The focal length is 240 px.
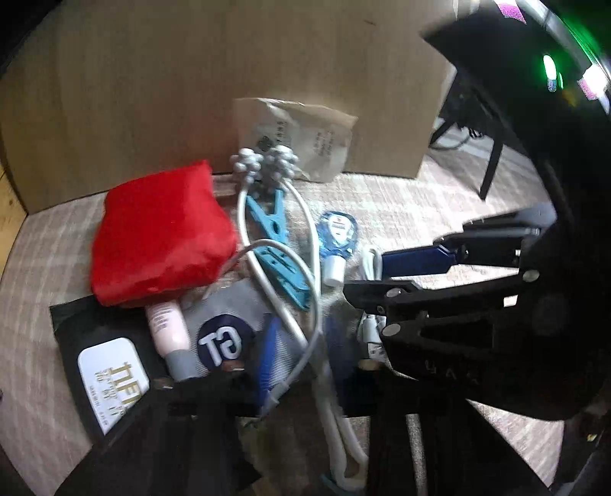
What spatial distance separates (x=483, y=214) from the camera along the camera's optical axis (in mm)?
220

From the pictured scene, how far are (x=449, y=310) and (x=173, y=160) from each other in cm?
23.9

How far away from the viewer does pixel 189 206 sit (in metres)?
0.13

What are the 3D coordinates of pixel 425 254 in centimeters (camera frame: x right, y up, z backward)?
(7.4, 0.2, -12.8)

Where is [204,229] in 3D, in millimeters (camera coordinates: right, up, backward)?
(-56, 16, -125)

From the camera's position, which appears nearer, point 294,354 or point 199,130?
point 294,354

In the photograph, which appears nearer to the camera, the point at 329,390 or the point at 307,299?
the point at 329,390

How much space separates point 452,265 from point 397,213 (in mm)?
94

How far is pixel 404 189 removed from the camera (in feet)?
0.72

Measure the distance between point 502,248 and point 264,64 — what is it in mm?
205

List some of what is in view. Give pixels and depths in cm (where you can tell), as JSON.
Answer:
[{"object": "grey GT packet", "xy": [225, 340], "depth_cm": 12.3}, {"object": "pink tube", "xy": [168, 328], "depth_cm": 10.8}, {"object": "cardboard box", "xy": [229, 76], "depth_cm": 14.0}, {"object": "black packet", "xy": [103, 359]}, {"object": "blue sanitizer bottle", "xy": [336, 240], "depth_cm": 15.7}, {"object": "red pouch", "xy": [160, 233], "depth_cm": 11.6}]

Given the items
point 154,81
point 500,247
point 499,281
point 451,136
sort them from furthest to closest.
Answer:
point 451,136 → point 154,81 → point 500,247 → point 499,281

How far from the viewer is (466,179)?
0.25 m

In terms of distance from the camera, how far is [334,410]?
0.353 ft

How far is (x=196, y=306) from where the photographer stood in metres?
0.13

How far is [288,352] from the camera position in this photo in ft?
0.40

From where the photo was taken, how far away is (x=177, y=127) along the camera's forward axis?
0.537 ft

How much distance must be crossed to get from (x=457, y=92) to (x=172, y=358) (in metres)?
0.49
